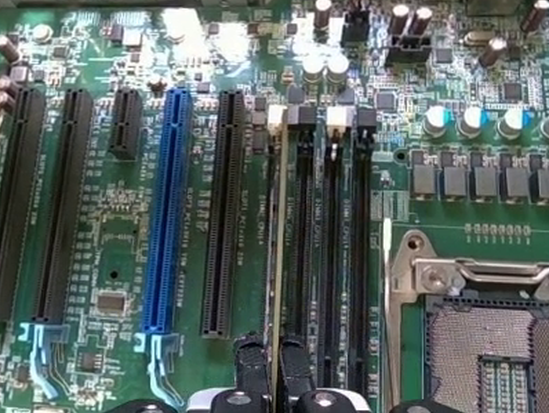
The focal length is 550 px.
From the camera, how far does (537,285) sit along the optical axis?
189 millimetres

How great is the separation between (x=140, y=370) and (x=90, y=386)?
0.02 metres

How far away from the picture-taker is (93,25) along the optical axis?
0.22 metres

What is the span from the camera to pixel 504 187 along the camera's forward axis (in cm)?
19.5

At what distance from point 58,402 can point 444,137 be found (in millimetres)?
169

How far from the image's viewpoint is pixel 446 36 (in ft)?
0.70

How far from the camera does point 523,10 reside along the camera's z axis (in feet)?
0.71

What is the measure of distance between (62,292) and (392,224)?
122mm

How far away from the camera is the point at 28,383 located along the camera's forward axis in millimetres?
188

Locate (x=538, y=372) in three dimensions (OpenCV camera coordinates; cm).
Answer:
(8.5, 5.3, 18.1)

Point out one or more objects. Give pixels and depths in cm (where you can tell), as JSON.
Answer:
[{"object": "motherboard", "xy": [106, 235], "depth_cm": 20.0}, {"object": "ram", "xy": [276, 283]}, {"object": "empty processor socket", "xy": [504, 375], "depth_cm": 18.2}]

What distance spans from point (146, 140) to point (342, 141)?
7.5cm

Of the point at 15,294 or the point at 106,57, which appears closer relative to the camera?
the point at 15,294

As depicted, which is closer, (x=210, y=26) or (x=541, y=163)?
(x=541, y=163)

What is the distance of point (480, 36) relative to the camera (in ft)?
0.69

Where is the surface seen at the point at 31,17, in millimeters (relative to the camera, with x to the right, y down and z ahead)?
(-105, -81, 224)

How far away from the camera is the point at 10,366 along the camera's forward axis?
7.45 inches
